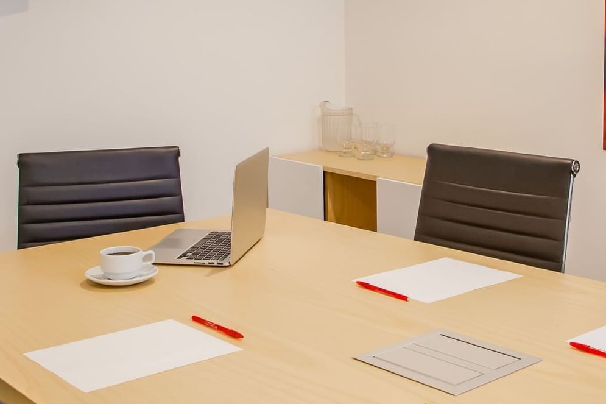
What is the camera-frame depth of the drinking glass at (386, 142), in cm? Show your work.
Edge pixels: (386, 123), (385, 158)
Physical size across the view: about 17.8 cm
Size in the image = sqrt((386 - 385)^2 + (158 - 123)^2) = 35 px
Focal length: about 870 px
Distance from the camera = focal length * physical size / size in the image = 870 * 17.8 / 35 = 442.5 cm
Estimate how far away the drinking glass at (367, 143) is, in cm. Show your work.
Edge pixels: (361, 122), (363, 160)
Physical size across the view: about 19.3 cm
Size in the image = sqrt((363 - 361)^2 + (160 - 122)^2) = 38 px
Distance from the camera = focal length * physical size / size in the image = 870 * 19.3 / 38 = 441.9 cm
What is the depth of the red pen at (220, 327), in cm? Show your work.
Edge pixels: (190, 318), (243, 337)
Physical size across the view: about 11.9 cm
Size in the image = sqrt((243 - 190)^2 + (337 - 318)^2) = 56 px
Distance from the camera = focal length * physical size / size in the image = 870 * 11.9 / 56 = 184.9 cm
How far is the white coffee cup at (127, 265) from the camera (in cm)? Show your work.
Edge pixels: (100, 259), (154, 259)
Physical size across the view: about 13.7 cm
Size in the image = 154 - 100 = 54 px
Distance from the camera = focal length * physical size / size in the image = 870 * 13.7 / 54 = 220.7 cm
